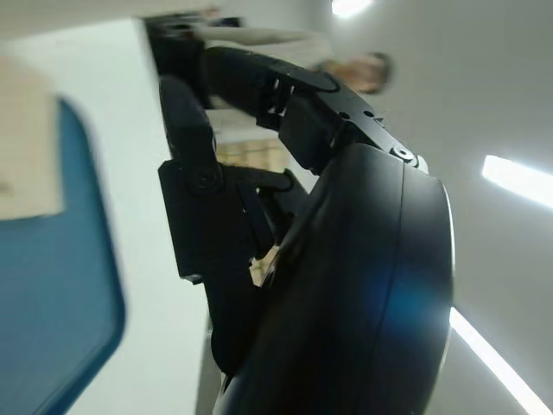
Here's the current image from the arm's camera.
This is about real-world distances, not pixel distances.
Q1. How far from pixel (215, 235) is pixel (374, 68)?
A1. 152.6 centimetres

Q2. Estimate, in the real 3D scene, the distance from pixel (231, 292) to pixel (61, 95).
A2. 28.0 centimetres

Q3. dist pixel (92, 255) to pixel (122, 354)?
A3. 11.9 centimetres

